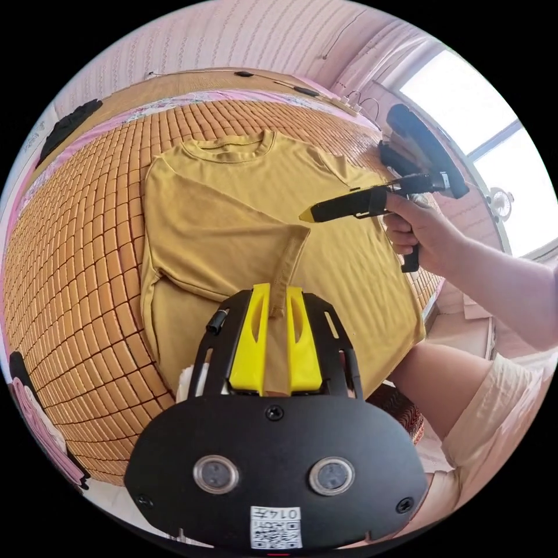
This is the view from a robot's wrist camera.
Q1. Report the depth value at pixel (265,200). Report lengths in cm.
A1. 23.8 cm

Q2. Need the camera-distance difference: pixel (379,252) minus pixel (188,190). Report lengths in cm.
A2. 8.6 cm

Q3. What is the depth value of pixel (136,238)? Report lengths in cm.
A3. 16.0 cm

